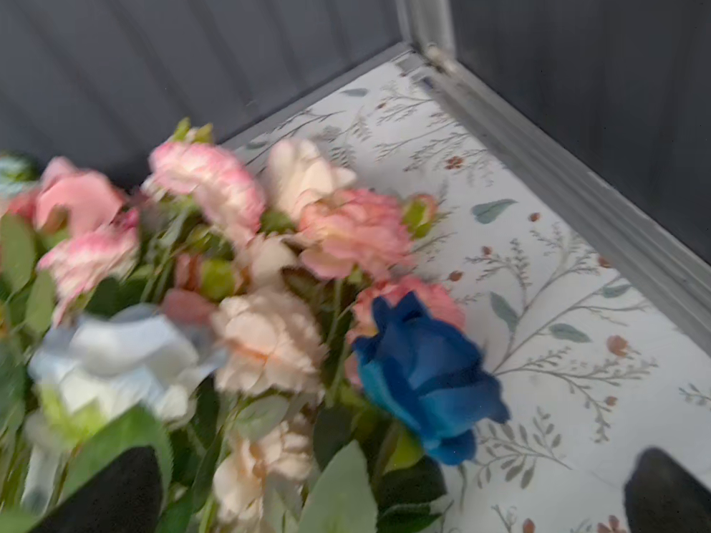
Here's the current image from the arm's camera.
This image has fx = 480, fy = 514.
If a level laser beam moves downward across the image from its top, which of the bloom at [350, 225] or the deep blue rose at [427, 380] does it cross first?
the bloom
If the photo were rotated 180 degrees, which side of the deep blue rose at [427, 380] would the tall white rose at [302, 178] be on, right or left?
right
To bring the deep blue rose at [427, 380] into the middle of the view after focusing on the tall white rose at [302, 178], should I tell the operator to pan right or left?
right
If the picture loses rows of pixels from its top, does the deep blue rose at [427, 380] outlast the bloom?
yes
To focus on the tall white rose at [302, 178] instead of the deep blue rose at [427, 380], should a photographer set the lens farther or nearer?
farther
